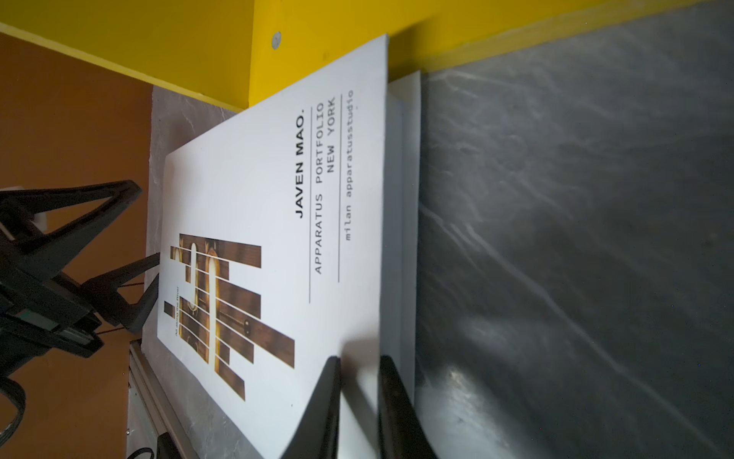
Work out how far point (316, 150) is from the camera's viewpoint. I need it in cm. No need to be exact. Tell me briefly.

Relative to the camera, point (316, 150) sits at a depth of 11 cm.

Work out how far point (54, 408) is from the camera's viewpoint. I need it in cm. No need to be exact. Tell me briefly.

Relative to the camera, point (54, 408) sits at a depth of 42 cm.

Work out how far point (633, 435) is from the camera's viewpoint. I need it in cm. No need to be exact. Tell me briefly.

Relative to the camera, point (633, 435) sits at a depth of 7 cm.

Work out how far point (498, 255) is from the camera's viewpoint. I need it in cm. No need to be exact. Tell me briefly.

Relative to the camera, point (498, 255) sits at a depth of 9 cm.

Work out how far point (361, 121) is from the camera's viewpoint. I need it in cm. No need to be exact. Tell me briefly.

Relative to the camera, point (361, 121) sits at a depth of 10 cm.

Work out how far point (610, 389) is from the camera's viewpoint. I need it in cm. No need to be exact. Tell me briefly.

Relative to the camera, point (610, 389) sits at a depth of 8 cm.

